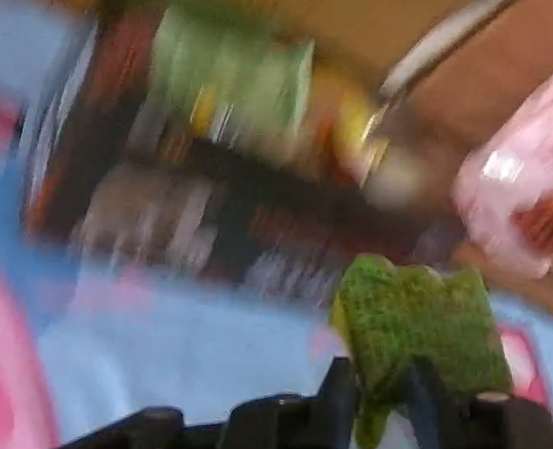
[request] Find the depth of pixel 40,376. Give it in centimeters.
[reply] 18.6 centimeters
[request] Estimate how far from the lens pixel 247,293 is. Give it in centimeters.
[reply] 26.9 centimeters
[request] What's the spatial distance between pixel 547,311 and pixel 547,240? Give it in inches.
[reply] 2.6 inches
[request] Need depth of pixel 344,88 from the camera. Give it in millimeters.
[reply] 334 millimeters
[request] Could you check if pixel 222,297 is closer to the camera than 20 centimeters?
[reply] no
